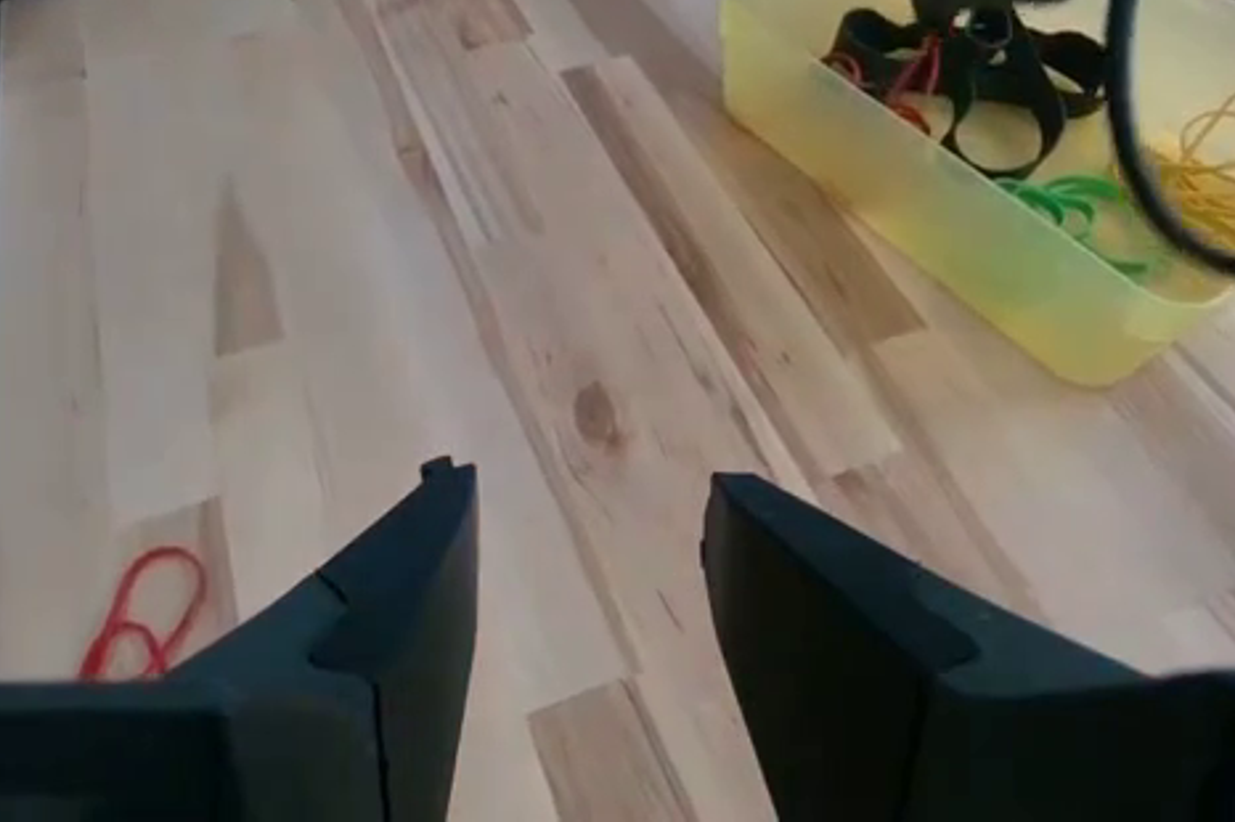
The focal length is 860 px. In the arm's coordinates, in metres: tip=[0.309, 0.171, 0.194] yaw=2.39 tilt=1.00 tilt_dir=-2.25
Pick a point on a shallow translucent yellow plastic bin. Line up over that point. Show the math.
Shallow translucent yellow plastic bin: at (1090, 322)
Spot straight below the gripper: (622, 786)
Gap right in the image ≈ 0.186 m
Gap up in the image ≈ 0.152 m
Image right, in the arm's axes = (cos(yaw), sin(yaw)) = (cos(2.39), sin(2.39)) = (-0.731, 0.683)
Image up, in the arm's axes = (-sin(yaw), cos(yaw)) = (-0.683, -0.731)
Move = gap right × image right + gap up × image up = 0.186 × (-0.731, 0.683) + 0.152 × (-0.683, -0.731) = (-0.240, 0.016) m
New position = tip + move = (0.309, 0.171) + (-0.240, 0.016) = (0.069, 0.187) m
Distance to move = √((-0.240)² + 0.016²) = 0.241 m
Lined up before moving (within 0.02 m)? 0.241 ≥ 0.02, so no
